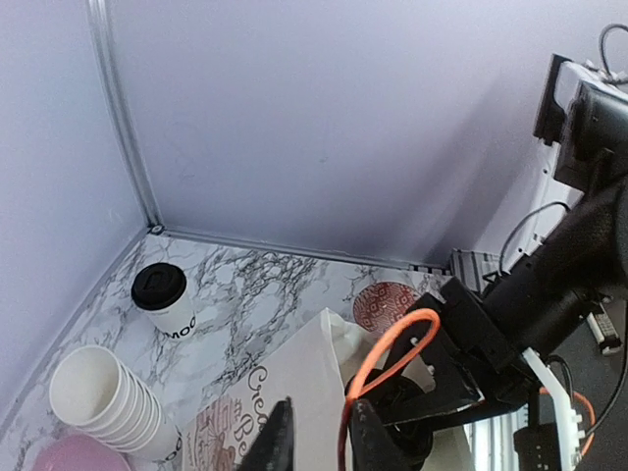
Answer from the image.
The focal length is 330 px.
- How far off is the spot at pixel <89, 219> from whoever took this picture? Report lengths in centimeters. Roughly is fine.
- I'd say 58 cm.
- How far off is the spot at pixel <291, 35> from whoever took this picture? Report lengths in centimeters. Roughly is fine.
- I'd say 47 cm.
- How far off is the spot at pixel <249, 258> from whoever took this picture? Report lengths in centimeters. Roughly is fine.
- I'd say 65 cm.
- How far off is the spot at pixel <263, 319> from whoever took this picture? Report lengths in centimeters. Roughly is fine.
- I'd say 54 cm.
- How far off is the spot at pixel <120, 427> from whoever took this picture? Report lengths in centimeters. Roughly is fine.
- I'd say 24 cm.
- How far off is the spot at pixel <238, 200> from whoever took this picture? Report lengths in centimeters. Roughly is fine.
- I'd say 70 cm.
